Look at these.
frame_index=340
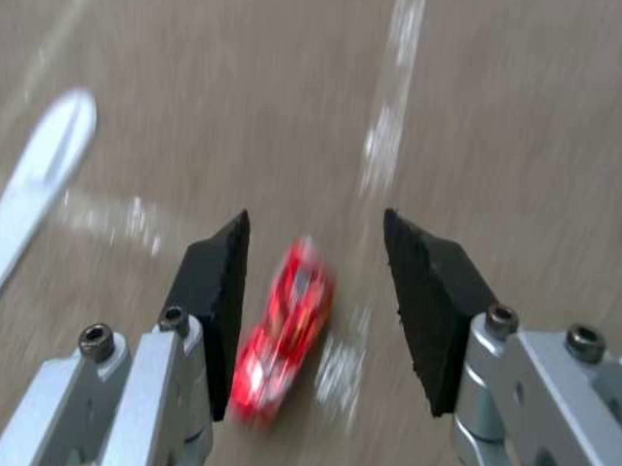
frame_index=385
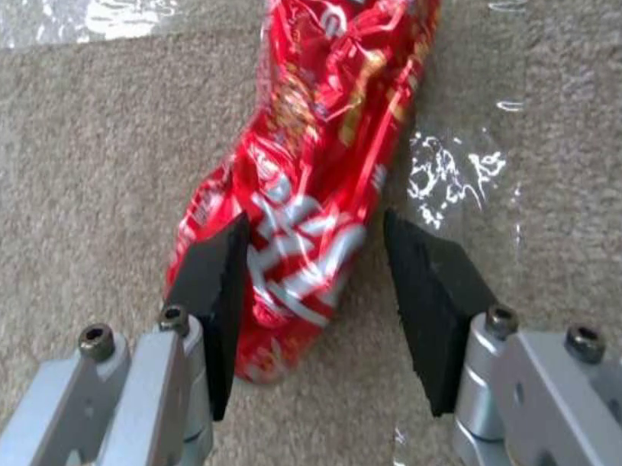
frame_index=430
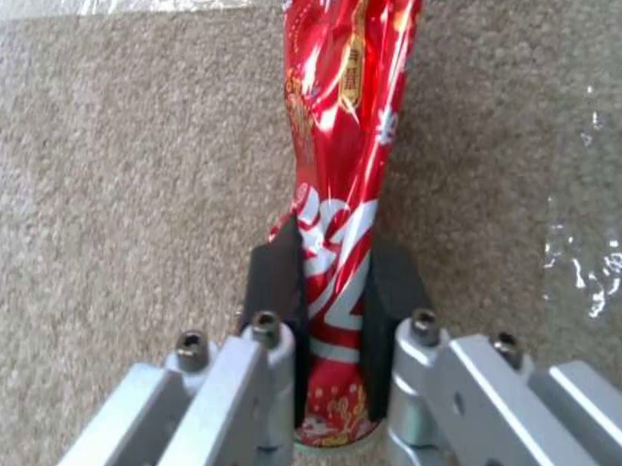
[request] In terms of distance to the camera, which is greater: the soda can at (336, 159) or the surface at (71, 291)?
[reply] The surface at (71, 291)
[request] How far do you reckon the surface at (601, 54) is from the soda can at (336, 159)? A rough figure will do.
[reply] ~99mm
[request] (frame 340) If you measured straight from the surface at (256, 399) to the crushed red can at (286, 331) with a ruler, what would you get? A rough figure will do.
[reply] ~59mm
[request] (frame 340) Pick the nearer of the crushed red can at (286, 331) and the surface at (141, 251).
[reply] The crushed red can at (286, 331)
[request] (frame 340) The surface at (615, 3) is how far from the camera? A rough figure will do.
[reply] ~565mm
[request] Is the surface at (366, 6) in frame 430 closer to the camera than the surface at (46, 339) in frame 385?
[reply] Yes
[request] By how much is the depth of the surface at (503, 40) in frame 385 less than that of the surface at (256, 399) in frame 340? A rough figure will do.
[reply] 211mm
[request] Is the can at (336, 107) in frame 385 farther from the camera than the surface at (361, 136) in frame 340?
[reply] No
